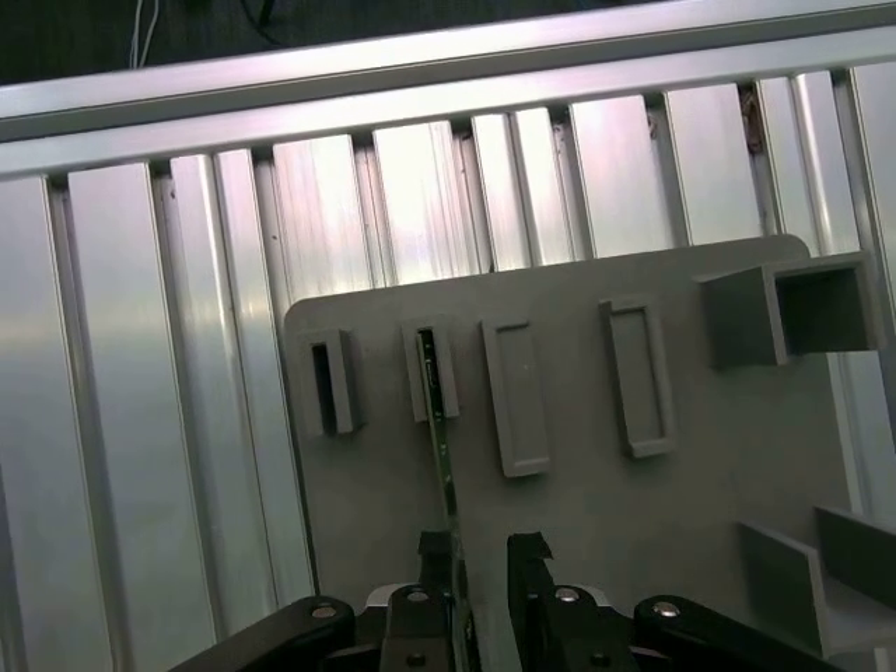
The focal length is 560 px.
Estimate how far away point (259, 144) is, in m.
0.218
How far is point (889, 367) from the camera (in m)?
0.225
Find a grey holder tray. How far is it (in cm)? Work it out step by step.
Pixel: (639, 405)
Endpoints: (304, 481), (838, 443)
Size in pixels = sqrt((838 - 304)^2 + (481 - 443)^2) = 535 px
True size ≈ 20.6 cm
Distance from the camera = focal length * true size / size in pixels = 560 * 20.6 / 535 = 21.6 cm
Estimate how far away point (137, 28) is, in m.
1.045
